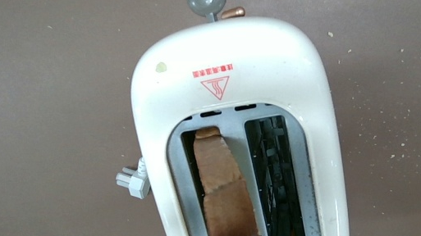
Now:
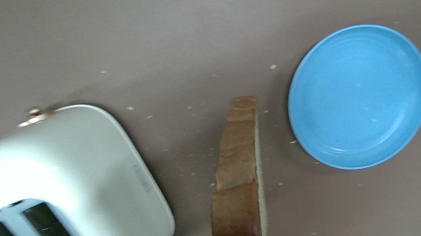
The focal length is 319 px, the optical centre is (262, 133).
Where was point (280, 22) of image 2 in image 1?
out of view
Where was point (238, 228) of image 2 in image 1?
moved
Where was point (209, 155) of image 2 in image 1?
[403, 118]
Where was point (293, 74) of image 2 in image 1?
out of view
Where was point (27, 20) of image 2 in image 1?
out of view
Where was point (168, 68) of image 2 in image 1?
out of view
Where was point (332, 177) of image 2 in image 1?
out of view
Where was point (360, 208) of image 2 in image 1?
out of view
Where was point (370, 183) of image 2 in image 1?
out of view
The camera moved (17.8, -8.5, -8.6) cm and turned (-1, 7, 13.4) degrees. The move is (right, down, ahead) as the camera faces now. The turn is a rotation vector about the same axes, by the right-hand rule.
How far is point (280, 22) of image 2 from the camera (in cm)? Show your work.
In image 1: out of view, so can't triangulate
Depth by eye ≈ 41.2 cm
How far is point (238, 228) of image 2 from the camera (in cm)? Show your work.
In image 1: it moved, so can't triangulate
Depth by eye ≈ 12.7 cm
